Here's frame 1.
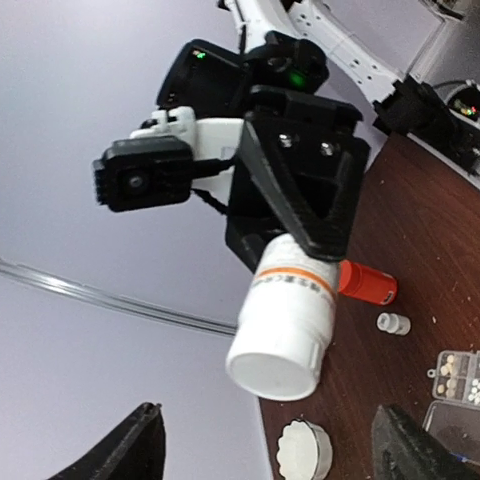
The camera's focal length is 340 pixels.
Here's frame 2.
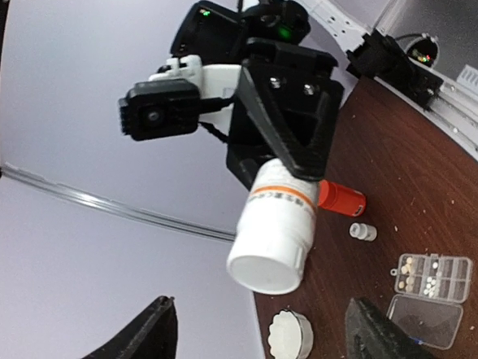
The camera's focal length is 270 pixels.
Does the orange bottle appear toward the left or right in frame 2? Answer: right
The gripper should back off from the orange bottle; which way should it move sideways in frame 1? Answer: left
